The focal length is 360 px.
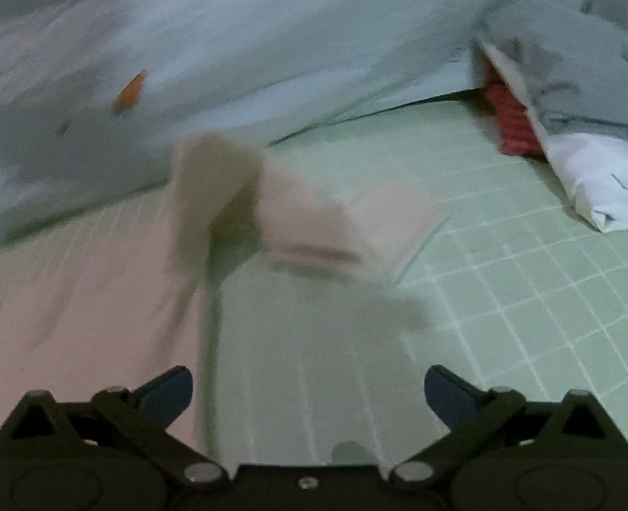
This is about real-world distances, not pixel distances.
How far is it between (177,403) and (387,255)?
0.219 meters

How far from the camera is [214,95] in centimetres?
40.4

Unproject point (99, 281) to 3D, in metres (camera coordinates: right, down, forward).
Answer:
(-0.236, 0.025, 0.347)

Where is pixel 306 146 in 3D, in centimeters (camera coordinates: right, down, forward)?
(-0.9, -14.7, 47.1)

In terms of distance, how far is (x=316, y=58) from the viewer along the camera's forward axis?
39.5cm

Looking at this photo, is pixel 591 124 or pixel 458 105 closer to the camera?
pixel 591 124

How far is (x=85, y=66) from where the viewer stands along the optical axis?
325mm

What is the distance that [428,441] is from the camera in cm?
17.7

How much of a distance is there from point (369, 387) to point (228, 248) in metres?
0.195

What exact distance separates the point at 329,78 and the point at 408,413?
39.4cm

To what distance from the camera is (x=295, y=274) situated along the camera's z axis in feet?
0.972

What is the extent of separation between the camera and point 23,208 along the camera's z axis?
0.484 m

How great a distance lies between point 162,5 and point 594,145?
46.9cm

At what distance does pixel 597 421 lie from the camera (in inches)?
2.31

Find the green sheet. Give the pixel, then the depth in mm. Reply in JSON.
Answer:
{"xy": [522, 331], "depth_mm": 215}

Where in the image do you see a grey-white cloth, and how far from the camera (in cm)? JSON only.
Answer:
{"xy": [604, 137], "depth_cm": 26.3}

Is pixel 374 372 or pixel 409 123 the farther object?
pixel 409 123

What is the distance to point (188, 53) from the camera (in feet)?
1.148

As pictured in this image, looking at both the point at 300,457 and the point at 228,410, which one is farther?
the point at 228,410
